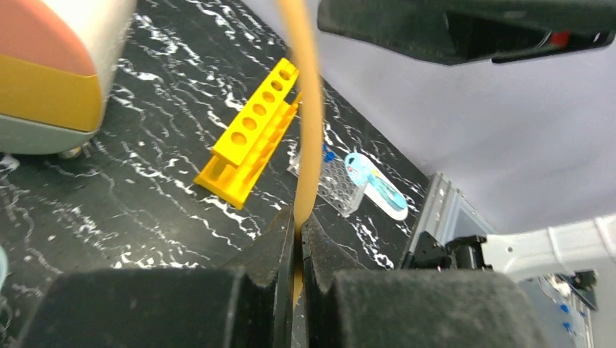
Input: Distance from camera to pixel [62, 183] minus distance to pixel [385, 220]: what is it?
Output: around -23.9 centimeters
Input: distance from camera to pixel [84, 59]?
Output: around 24.3 centimeters
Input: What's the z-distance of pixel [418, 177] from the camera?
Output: around 71.7 centimeters
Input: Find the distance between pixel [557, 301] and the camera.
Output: around 77.5 centimeters
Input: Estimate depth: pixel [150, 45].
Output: around 51.2 centimeters
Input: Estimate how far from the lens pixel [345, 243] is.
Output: around 53.0 centimeters
